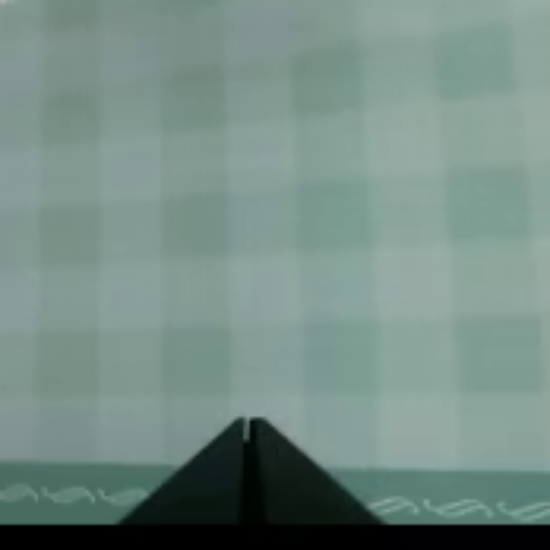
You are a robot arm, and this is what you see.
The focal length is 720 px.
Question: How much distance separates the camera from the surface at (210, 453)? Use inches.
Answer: 6.5in

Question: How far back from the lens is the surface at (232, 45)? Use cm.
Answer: 43.3cm

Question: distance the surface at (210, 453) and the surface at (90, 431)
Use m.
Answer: 0.266m

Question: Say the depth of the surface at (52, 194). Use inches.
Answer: 17.5in

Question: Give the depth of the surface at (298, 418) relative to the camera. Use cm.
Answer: 38.7cm

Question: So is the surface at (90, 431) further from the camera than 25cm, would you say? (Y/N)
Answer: Y

